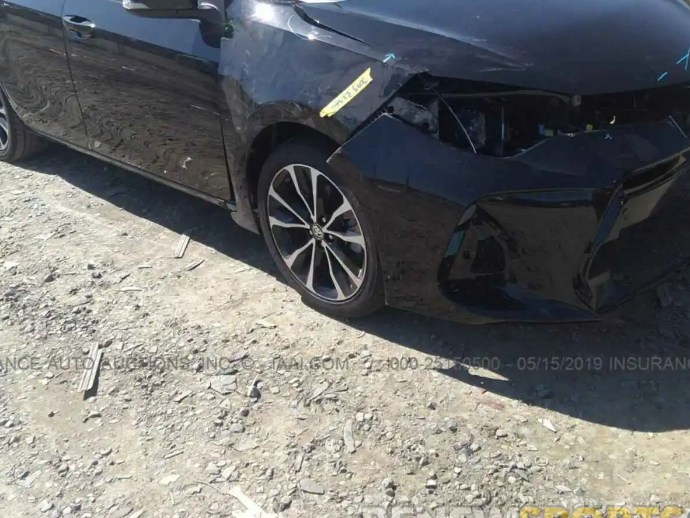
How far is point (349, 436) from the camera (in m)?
2.869
